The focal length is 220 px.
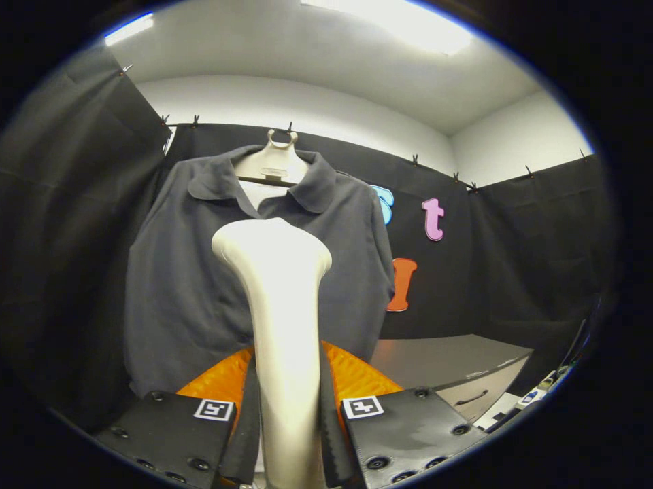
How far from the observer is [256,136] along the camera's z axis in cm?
115.0

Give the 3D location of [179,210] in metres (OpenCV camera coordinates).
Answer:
(-0.245, -0.071, 0.316)

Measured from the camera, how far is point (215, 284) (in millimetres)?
310

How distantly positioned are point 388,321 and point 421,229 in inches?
26.71

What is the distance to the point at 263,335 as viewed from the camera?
10.3cm

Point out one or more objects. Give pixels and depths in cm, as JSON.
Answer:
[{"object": "shirt", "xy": [175, 285], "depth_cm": 28.1}, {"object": "garment steamer", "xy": [275, 299], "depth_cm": 11.3}, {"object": "grey cabinet", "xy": [454, 367], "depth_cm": 41.2}]

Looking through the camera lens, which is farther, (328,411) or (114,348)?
(114,348)

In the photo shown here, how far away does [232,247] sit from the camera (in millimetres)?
129

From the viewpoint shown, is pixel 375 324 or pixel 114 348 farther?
pixel 114 348

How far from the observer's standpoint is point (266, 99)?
193.4 centimetres

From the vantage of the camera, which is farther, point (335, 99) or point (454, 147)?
point (454, 147)

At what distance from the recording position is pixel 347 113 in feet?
7.17

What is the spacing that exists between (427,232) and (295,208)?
1207 millimetres

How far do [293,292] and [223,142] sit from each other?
1342 millimetres

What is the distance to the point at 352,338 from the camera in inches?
13.37

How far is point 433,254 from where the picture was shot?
1.34m

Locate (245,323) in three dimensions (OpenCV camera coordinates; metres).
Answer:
(-0.121, 0.141, 0.307)

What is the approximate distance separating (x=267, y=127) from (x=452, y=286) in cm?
169.9
